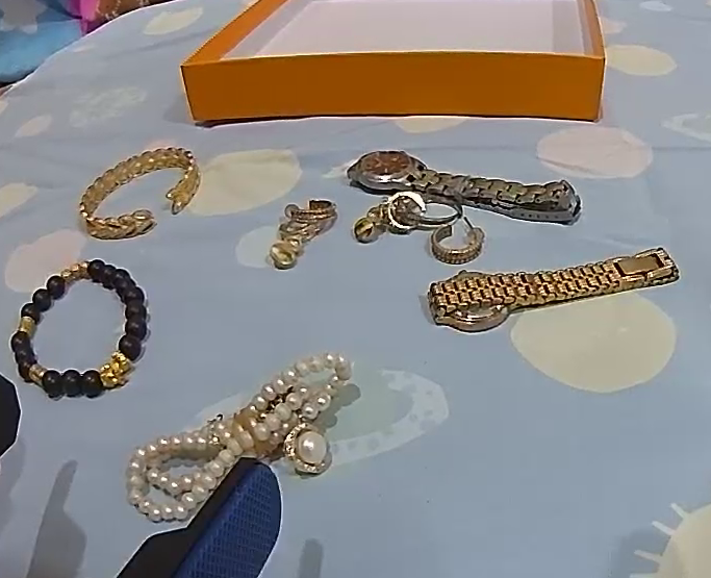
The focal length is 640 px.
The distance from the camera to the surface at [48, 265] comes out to 256 mm.
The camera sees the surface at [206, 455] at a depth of 165 mm.
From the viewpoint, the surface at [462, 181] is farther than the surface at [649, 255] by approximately 44 mm.
